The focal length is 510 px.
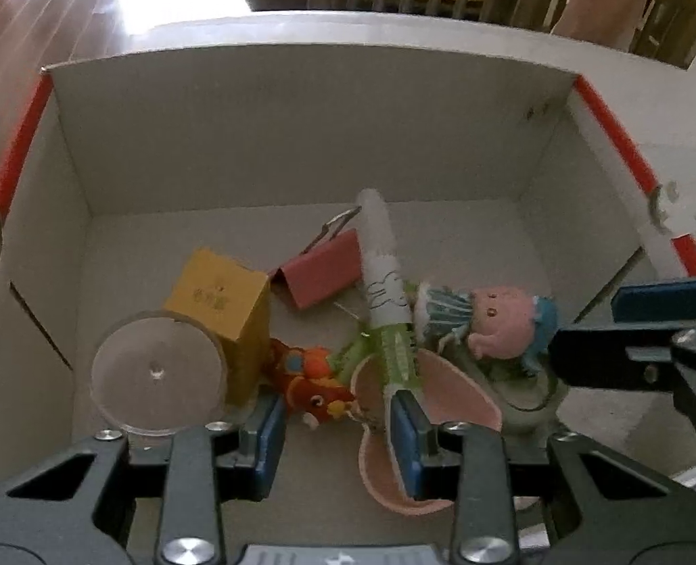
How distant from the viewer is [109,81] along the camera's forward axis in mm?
208

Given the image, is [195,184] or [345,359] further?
[195,184]

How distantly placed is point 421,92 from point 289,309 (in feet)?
0.434

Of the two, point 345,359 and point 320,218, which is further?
point 320,218

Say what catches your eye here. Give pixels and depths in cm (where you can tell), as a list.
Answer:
- clear round lid (158, 372)
- white cardboard box (317, 129): 25.9 cm
- pink doll (500, 318): 21.9 cm
- pink dish (452, 392): 22.9 cm
- pink binder clip (320, 278): 24.6 cm
- yellow block (222, 298): 17.8 cm

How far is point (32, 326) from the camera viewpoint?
0.178 m

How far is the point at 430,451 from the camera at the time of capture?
11.6 cm

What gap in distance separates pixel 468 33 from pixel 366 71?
0.300 m

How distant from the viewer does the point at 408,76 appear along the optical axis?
24.0cm

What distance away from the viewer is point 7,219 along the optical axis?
0.505 feet

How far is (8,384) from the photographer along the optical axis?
0.149 m

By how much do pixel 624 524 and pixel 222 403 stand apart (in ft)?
0.401

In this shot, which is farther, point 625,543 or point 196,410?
point 196,410

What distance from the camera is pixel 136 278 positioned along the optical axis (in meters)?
0.260

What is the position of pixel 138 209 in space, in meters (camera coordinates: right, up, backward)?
(-0.122, 0.043, -0.279)

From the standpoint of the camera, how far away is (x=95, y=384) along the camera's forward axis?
14.2 cm

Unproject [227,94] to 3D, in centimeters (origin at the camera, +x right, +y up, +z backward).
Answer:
(-5.8, 9.2, -23.1)

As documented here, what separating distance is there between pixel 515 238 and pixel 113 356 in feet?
0.818
